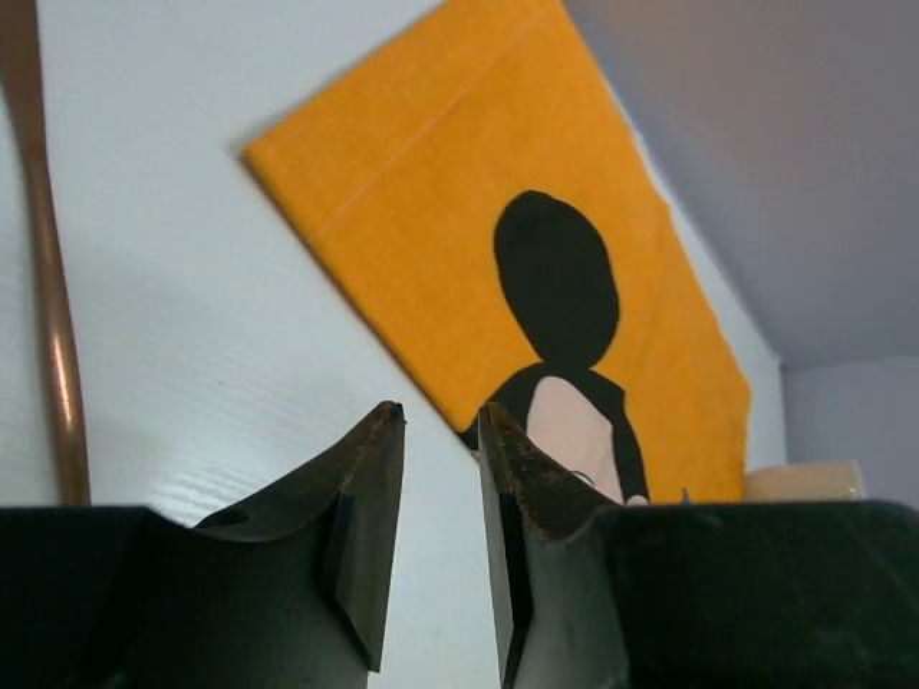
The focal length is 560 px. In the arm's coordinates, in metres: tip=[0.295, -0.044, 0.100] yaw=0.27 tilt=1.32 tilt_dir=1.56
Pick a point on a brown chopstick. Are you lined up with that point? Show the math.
Brown chopstick: at (50, 316)
Where the gripper would land if lowered straight down: (267, 448)
Error right in the image ~ -0.075 m
Error up in the image ~ 0.031 m
Image right, in the arm's axes = (cos(yaw), sin(yaw)) = (cos(0.27), sin(0.27)) = (0.964, 0.267)
Image up, in the arm's axes = (-sin(yaw), cos(yaw)) = (-0.267, 0.964)
Move = error right * image right + error up * image up = -0.075 * (0.964, 0.267) + 0.031 * (-0.267, 0.964) = (-0.081, 0.010) m
New position = tip + move = (0.295, -0.044) + (-0.081, 0.010) = (0.214, -0.034) m
Distance to move = sqrt((-0.081)**2 + 0.010**2) = 0.082 m
Lined up (within 0.02 m)? 0.082 >= 0.02, so no
